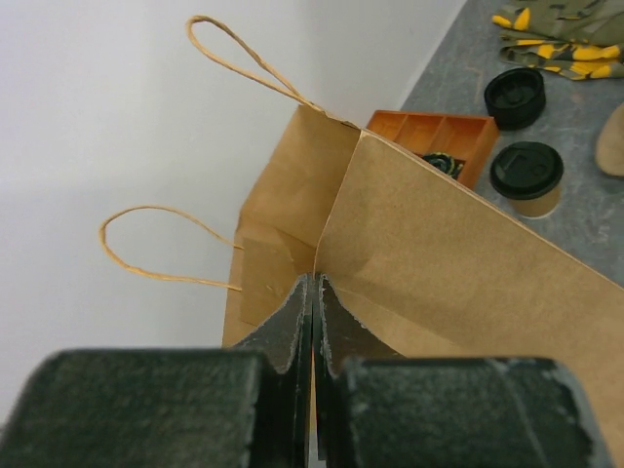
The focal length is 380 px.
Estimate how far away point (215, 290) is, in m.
0.71
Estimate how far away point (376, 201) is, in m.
0.16
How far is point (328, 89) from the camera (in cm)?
73.3
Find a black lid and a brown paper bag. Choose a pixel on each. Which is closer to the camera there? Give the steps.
Black lid: pixel (527, 170), depth ≈ 50.4 cm
Brown paper bag: pixel (443, 275), depth ≈ 17.6 cm
Compare the depths: 17.6 < 50.4
Closer to the camera: brown paper bag
